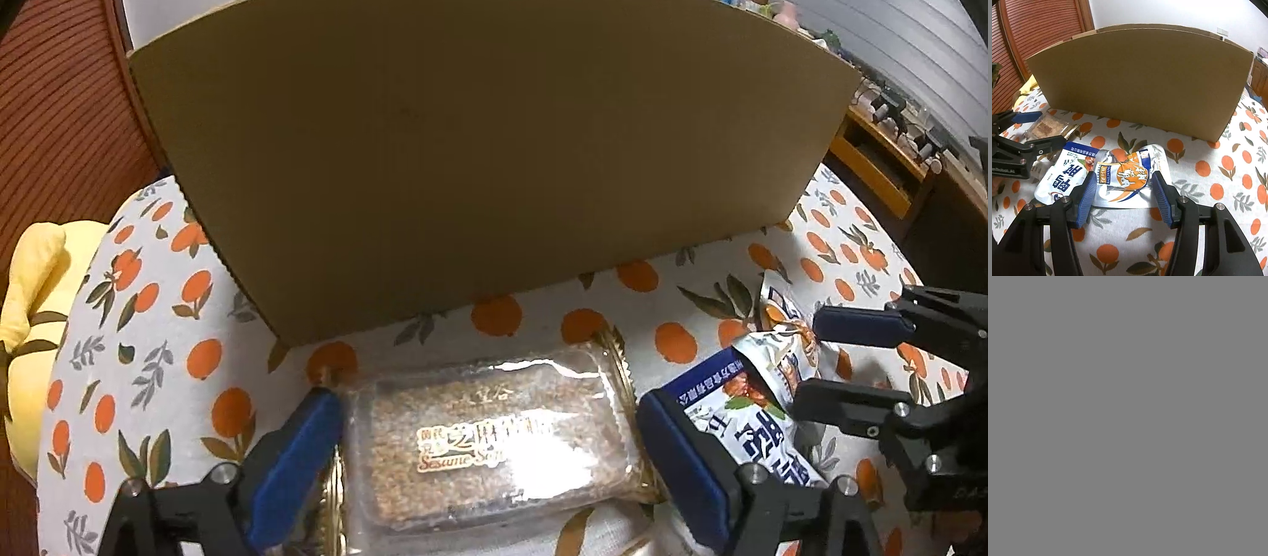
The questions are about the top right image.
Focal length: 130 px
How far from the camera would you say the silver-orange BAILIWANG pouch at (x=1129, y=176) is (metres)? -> 0.125 m
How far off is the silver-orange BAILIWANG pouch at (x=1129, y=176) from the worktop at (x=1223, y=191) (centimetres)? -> 10.8 cm
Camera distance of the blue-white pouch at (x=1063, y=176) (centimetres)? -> 12.7 cm
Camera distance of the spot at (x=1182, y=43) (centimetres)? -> 7.7 cm
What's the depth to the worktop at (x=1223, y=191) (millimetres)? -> 109 mm
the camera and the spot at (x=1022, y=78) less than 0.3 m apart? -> no
